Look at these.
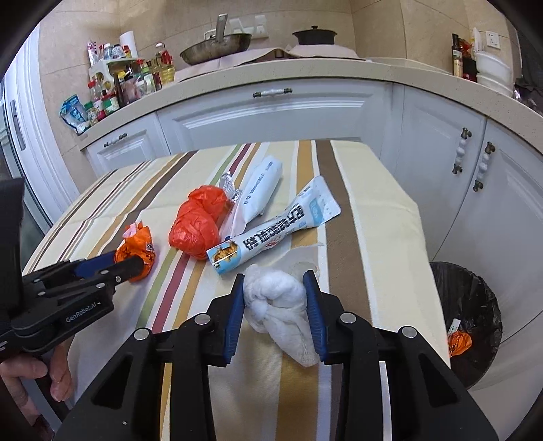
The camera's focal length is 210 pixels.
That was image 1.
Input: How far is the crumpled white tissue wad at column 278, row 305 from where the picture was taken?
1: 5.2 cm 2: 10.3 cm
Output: 2
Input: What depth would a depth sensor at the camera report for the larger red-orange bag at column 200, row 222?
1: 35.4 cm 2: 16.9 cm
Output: 2
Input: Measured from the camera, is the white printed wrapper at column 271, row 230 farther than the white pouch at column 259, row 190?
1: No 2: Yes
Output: 1
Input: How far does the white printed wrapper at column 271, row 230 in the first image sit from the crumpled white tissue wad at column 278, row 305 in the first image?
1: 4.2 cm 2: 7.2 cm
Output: 2
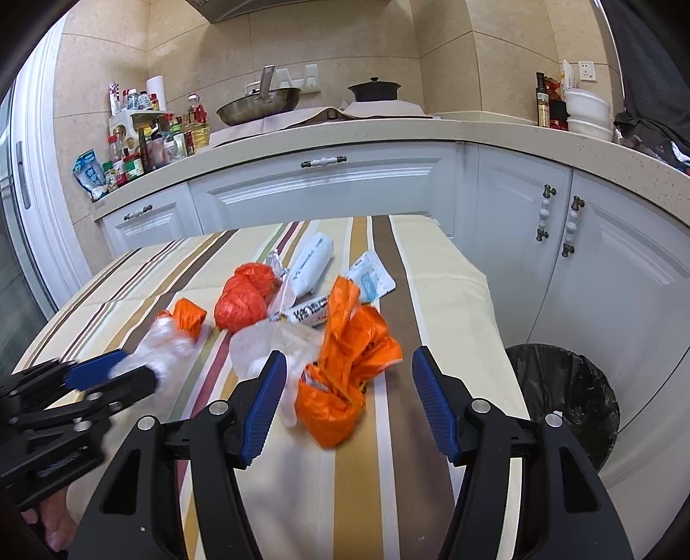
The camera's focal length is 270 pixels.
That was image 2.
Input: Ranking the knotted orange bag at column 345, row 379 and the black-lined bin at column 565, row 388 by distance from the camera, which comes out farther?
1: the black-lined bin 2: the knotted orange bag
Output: 1
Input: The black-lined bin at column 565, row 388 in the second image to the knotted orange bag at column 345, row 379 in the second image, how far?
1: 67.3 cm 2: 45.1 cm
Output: 2
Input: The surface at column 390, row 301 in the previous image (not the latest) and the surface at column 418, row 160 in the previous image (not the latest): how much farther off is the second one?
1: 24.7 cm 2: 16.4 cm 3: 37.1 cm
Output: 3
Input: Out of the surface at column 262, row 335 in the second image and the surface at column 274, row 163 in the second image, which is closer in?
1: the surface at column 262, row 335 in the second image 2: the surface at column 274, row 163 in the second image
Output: 1
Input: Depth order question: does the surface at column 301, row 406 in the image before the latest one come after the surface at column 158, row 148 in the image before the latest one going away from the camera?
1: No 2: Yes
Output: 1
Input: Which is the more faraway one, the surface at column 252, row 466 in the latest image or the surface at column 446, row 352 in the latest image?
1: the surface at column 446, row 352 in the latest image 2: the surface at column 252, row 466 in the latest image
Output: 1
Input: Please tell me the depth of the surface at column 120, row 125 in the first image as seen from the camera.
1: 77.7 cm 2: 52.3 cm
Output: 2
